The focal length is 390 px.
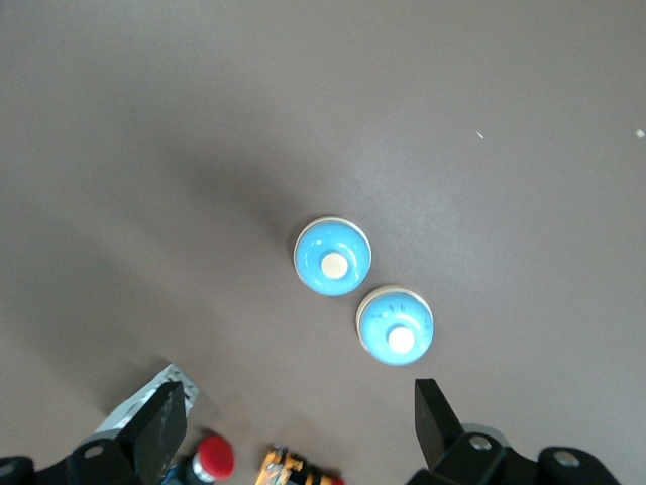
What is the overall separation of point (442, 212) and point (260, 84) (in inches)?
7.02

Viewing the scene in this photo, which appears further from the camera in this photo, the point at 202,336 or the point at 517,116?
the point at 202,336

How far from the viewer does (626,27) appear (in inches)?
11.60

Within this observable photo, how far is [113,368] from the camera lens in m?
0.347

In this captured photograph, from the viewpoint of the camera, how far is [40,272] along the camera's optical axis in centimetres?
33.3

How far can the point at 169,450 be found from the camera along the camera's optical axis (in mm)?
133

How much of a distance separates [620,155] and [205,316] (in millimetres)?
367

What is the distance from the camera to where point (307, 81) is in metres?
0.305

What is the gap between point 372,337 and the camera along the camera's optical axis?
0.309 meters

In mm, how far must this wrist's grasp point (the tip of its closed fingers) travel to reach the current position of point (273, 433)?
226

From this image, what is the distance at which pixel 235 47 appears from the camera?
0.301 metres

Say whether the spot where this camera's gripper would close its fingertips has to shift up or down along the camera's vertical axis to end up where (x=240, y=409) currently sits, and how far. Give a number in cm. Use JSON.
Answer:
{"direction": "down", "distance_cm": 9.0}

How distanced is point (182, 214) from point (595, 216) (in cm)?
34.1

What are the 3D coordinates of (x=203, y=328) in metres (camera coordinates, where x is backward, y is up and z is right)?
(-0.340, -0.074, -0.106)

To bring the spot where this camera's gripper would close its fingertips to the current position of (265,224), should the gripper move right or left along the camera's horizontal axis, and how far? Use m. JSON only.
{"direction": "left", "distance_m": 0.038}

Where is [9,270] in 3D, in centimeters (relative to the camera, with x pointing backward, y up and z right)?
(-33.3, -2.3, -27.2)

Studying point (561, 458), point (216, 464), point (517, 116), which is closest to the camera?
point (561, 458)

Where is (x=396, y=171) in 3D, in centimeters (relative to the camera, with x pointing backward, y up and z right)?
(-31.6, 5.9, 5.7)

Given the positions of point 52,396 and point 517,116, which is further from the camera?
point 52,396

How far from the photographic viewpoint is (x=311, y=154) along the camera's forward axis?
315 millimetres

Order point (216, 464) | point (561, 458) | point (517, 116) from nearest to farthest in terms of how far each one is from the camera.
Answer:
point (561, 458), point (517, 116), point (216, 464)

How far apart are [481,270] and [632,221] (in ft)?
0.420

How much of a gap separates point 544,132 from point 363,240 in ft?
0.554

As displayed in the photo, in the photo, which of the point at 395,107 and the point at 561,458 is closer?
the point at 561,458

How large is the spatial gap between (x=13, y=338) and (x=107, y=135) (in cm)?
20.1

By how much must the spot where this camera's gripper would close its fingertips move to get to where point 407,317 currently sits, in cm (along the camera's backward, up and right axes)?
(-13.7, 0.3, 7.4)

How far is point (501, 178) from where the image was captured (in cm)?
31.5
